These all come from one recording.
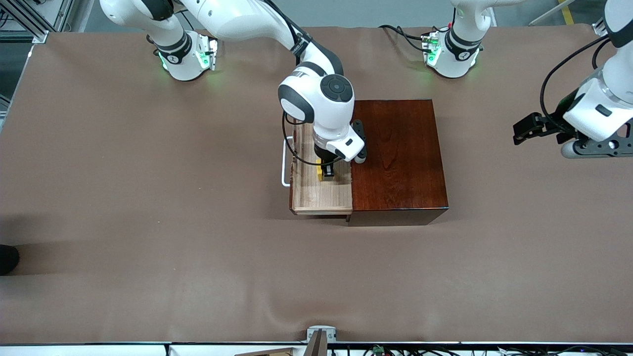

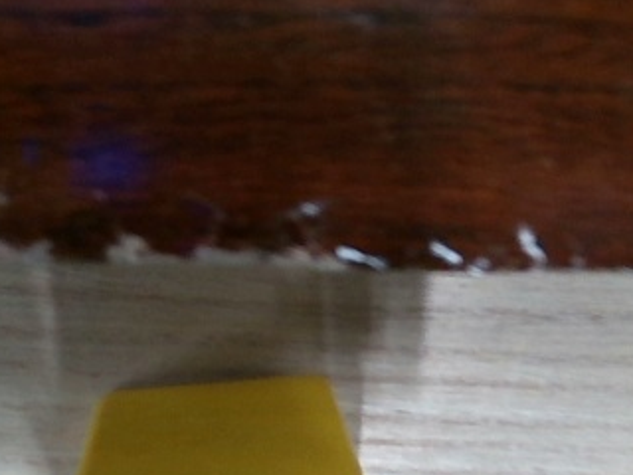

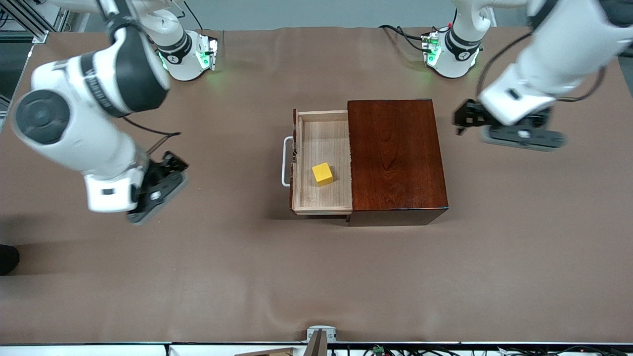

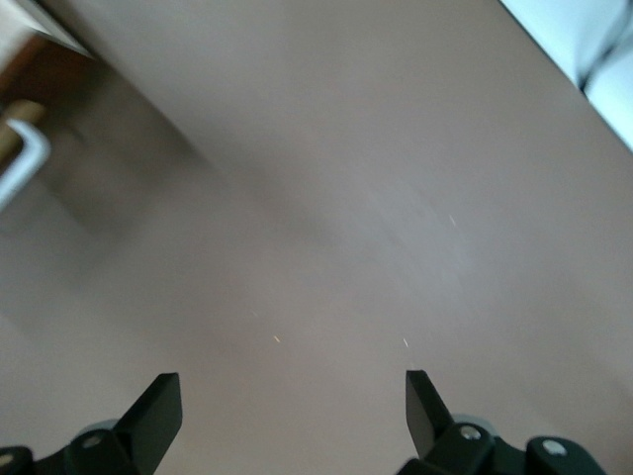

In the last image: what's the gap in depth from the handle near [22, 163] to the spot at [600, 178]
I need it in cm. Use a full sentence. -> Subtracting the depth of the handle near [22, 163] from that of the spot at [600, 178] gives 12.2 centimeters.
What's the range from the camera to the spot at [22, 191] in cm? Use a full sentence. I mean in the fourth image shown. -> The z-distance from the camera to the spot at [22, 191] is 49.2 centimeters.
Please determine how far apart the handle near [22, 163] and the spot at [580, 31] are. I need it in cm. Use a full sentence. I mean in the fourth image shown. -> Measured in 3D, the distance from the handle near [22, 163] to the spot at [580, 31] is 61.5 centimeters.
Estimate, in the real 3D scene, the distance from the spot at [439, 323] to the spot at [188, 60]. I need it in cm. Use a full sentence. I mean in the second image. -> Measured in 3D, the distance from the spot at [439, 323] to the spot at [188, 60] is 11.5 centimeters.
